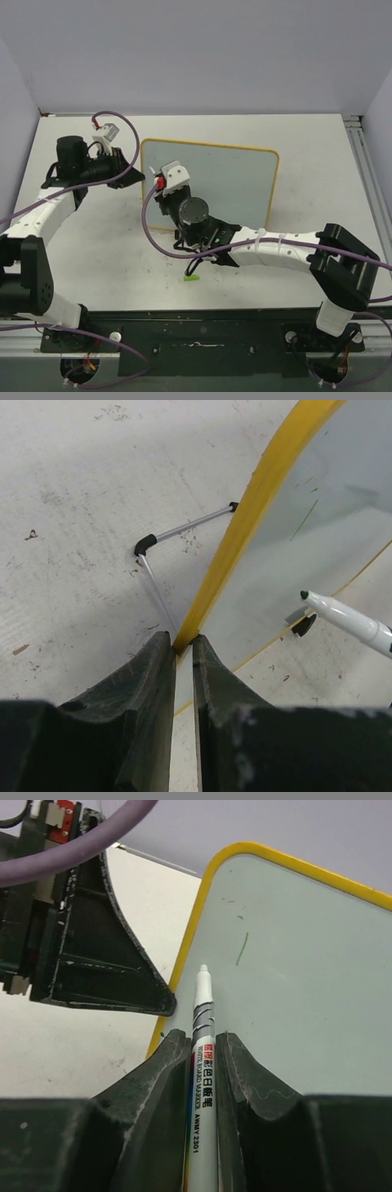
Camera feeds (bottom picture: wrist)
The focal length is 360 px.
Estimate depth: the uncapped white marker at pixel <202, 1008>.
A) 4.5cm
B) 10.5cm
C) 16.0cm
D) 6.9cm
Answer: C) 16.0cm
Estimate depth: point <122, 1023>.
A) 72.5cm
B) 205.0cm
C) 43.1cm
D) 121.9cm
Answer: C) 43.1cm
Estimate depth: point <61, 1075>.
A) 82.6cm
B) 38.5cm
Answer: B) 38.5cm
